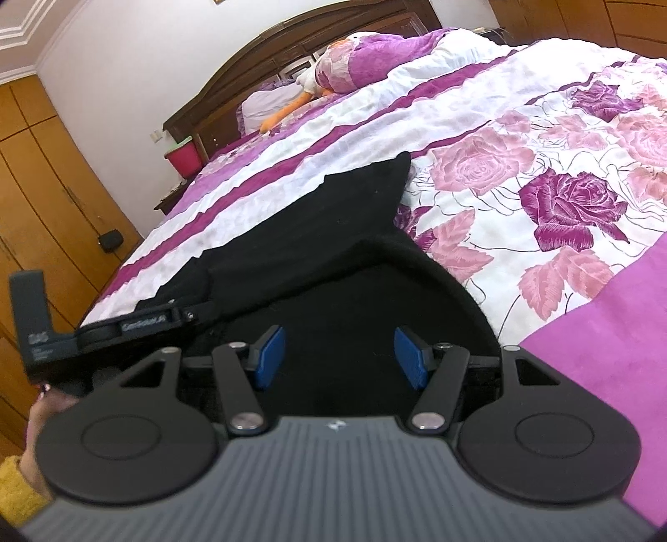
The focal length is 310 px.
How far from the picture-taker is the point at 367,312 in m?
0.209

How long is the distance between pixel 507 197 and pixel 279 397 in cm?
22.5

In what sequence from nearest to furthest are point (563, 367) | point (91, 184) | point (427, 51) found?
point (563, 367) < point (427, 51) < point (91, 184)

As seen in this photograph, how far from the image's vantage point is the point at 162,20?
4.969 ft

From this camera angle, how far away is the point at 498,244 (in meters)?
0.193

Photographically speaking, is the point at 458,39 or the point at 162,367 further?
the point at 458,39

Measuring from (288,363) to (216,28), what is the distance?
236.3 centimetres

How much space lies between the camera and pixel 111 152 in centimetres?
205.6

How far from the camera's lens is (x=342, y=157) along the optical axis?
0.462 metres

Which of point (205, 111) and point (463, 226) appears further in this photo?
point (205, 111)

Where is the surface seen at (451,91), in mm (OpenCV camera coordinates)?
(203, -299, 473)

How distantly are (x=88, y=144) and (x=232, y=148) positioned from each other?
65.09 inches

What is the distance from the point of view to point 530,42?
4.584 feet

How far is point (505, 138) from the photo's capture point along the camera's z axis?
0.286 meters

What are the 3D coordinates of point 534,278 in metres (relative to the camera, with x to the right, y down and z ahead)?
(0.118, 0.012, 0.159)

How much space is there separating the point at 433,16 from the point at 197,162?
6.526ft

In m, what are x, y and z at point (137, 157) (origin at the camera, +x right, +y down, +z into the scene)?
(-1.686, -0.846, 2.116)

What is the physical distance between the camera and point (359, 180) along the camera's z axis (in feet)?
1.199

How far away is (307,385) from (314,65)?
155.4 cm

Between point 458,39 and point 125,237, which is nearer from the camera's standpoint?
point 458,39

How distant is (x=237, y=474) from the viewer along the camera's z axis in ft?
0.134

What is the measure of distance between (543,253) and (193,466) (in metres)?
0.204

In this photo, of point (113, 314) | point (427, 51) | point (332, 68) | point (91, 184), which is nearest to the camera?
point (113, 314)
